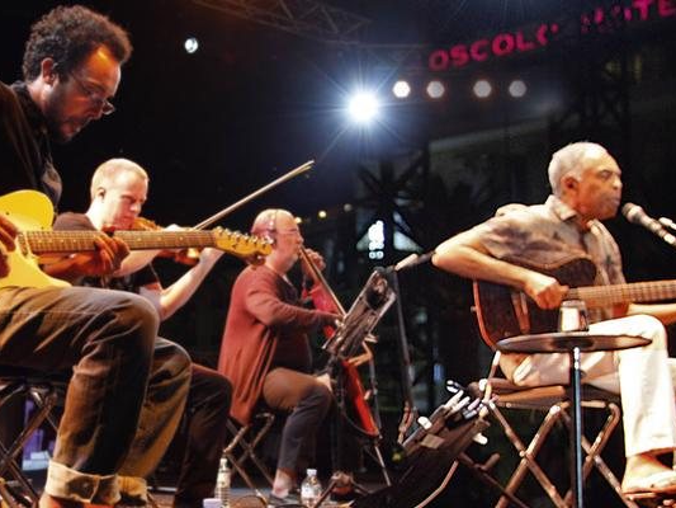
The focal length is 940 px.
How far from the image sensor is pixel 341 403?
5158 millimetres

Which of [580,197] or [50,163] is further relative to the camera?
[580,197]

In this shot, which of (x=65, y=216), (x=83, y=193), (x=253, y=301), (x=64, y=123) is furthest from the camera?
(x=83, y=193)

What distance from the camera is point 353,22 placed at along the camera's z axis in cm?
851

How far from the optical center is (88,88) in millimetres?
3008

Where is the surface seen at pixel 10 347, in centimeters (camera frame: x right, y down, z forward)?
(-87, 25, 248)

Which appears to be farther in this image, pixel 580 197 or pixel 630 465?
pixel 580 197

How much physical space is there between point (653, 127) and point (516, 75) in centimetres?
148

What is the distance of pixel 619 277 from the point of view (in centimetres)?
431

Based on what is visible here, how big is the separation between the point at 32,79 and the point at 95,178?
52.4 inches

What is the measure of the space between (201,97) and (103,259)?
6005mm

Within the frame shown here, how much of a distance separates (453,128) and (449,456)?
20.4 feet

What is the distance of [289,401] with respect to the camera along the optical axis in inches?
222

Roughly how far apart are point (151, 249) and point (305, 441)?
8.48 ft

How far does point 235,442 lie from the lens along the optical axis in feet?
18.0

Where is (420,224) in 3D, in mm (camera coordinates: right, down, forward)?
(763, -276, 8769)

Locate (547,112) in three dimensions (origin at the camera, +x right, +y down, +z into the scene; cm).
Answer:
(186, -126, 844)

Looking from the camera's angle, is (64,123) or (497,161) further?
(497,161)

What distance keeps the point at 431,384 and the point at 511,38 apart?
3.15m

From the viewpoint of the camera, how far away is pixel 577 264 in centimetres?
399

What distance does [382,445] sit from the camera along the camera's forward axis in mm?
7142

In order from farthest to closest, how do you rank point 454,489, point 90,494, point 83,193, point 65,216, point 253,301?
point 83,193, point 253,301, point 454,489, point 65,216, point 90,494

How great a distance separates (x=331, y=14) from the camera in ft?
27.5
